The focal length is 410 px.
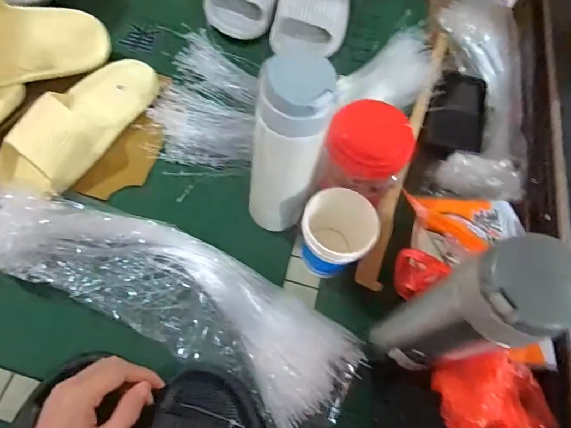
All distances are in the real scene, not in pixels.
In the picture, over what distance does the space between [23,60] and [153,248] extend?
31.7cm

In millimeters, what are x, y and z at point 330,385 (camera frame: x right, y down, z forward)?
(41, 162, 392)

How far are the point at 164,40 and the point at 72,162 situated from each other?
0.845 ft

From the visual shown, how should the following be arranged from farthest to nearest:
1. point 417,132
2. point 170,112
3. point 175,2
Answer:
1. point 175,2
2. point 417,132
3. point 170,112

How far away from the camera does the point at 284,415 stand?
0.387 m

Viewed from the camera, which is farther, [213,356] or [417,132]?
[417,132]

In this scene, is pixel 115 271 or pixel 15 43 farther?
pixel 15 43

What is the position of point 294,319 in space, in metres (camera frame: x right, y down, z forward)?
(0.009, 0.108, 0.421)

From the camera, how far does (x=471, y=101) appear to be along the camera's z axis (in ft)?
2.118

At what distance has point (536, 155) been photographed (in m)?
0.510

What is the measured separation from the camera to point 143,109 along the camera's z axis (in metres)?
0.543

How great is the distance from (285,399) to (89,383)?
176 millimetres

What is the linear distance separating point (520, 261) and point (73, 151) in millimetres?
470

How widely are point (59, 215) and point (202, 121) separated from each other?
21.3 cm

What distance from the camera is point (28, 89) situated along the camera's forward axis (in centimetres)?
53.7

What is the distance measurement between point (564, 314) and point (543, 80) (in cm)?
40.5

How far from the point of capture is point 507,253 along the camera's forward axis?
28.0cm

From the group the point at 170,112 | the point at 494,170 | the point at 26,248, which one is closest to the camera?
the point at 26,248

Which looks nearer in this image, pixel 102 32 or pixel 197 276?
pixel 197 276

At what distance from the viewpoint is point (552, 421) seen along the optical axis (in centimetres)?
36.0

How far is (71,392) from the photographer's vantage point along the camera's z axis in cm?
32.9

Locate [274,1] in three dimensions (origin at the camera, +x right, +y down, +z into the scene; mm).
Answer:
(-18, -336, 638)

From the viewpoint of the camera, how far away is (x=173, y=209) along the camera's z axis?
0.497m
